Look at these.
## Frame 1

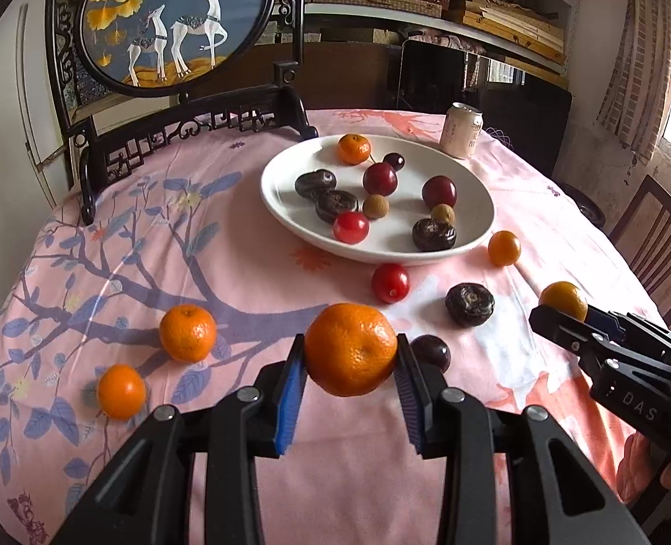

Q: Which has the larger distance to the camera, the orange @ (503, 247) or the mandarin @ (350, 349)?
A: the orange
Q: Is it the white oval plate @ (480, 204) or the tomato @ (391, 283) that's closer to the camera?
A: the tomato
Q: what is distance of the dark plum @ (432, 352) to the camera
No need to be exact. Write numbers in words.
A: seventeen centimetres
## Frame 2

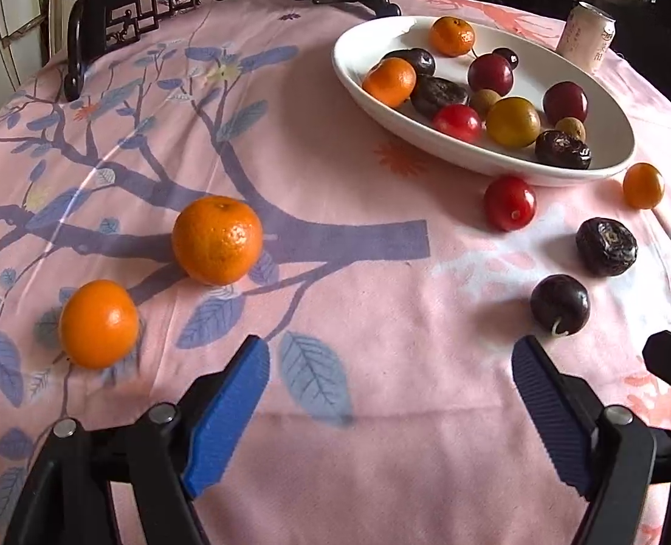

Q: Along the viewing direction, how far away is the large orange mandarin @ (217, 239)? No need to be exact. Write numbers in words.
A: fifteen centimetres
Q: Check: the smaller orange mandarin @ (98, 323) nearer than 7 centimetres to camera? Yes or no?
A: no
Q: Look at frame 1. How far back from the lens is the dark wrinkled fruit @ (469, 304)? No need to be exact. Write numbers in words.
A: twenty centimetres
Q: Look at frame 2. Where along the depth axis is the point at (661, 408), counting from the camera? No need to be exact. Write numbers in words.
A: thirteen centimetres
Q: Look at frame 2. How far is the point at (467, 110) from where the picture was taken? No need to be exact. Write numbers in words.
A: twenty centimetres
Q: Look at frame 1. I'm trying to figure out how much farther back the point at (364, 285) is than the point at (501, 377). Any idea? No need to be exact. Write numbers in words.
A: five centimetres
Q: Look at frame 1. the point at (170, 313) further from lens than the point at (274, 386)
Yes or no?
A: yes
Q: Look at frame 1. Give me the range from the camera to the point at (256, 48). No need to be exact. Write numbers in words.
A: eighty-two centimetres
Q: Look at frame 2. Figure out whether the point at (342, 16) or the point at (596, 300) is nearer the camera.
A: the point at (596, 300)
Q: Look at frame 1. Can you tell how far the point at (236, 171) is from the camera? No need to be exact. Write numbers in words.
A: thirty-five centimetres
